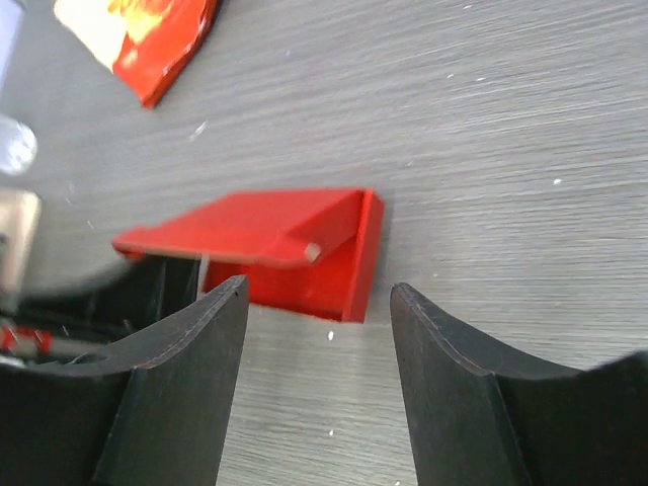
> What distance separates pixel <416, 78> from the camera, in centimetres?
Maybe 29.1 centimetres.
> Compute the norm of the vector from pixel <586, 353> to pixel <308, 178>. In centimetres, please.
It comes to 21.3 centimetres.
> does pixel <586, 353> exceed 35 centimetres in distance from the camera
no
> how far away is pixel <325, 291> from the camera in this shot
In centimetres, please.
27.1 centimetres.
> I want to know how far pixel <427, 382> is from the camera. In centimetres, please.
9.9 centimetres, roughly.
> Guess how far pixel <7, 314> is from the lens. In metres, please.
Its depth is about 0.182 metres.
